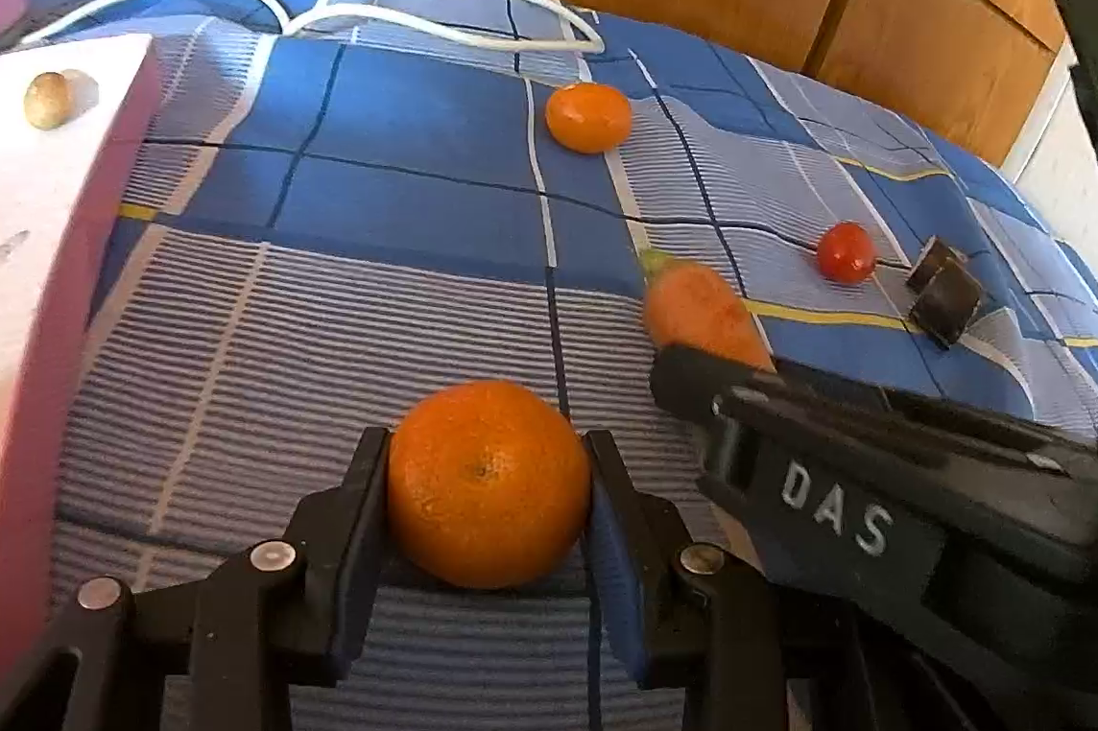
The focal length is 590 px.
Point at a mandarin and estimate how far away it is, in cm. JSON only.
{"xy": [488, 483], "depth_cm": 9.8}
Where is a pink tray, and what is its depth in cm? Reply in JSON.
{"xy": [39, 313], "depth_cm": 10.2}
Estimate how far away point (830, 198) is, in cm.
29.4
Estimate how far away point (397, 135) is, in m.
0.241
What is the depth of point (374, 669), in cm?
9.7
